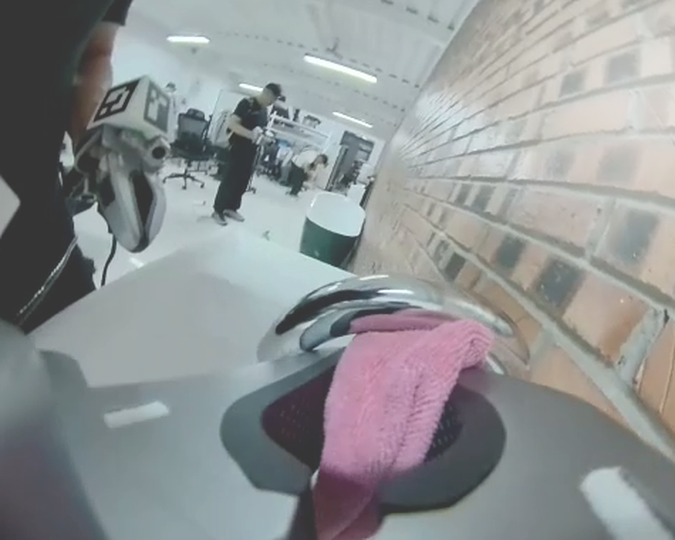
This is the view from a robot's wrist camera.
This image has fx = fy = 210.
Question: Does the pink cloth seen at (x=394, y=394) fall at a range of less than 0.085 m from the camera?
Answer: yes

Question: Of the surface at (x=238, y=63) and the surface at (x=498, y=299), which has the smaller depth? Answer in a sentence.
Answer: Between the surface at (x=498, y=299) and the surface at (x=238, y=63), the nearer to the camera turns out to be the surface at (x=498, y=299).

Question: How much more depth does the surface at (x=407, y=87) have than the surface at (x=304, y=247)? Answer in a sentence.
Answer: Subtracting the depth of the surface at (x=304, y=247) from that of the surface at (x=407, y=87) gives 0.61 m.

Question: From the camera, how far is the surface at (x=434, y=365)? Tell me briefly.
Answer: The camera depth at the surface at (x=434, y=365) is 0.06 m.

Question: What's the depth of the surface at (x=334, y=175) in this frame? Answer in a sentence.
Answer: Along the camera's viewing axis, the surface at (x=334, y=175) is 3.84 m out.

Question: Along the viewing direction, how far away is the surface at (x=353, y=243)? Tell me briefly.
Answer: The surface at (x=353, y=243) sits 2.07 m from the camera.

